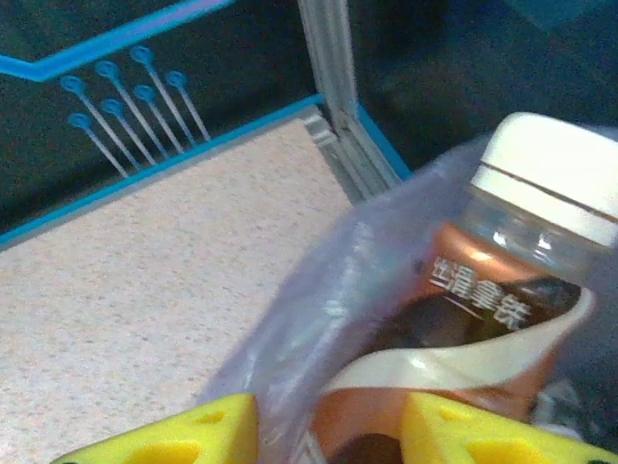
<question>What's the depth to the brown bottle at pixel [494, 303]?
A. 0.093 m
B. 0.269 m
C. 0.158 m
D. 0.457 m</question>
<answer>A</answer>
<question>How far is point [232, 124] from me, looking through this camera?
A. 0.292 m
B. 0.560 m
C. 1.074 m</question>
<answer>B</answer>
<question>Taking 0.8 m as the threshold, is point [223, 373] beyond it from the camera?
A. No
B. Yes</question>
<answer>A</answer>
<question>Is it more than 1 m from the camera to point [123, 212]?
A. Yes
B. No</question>
<answer>B</answer>
<question>depth of point [150, 312]
A. 0.448 m
B. 0.262 m</question>
<answer>A</answer>
<question>depth from camera for point [128, 78]
A. 0.467 m
B. 0.211 m
C. 0.314 m
D. 0.694 m</question>
<answer>A</answer>
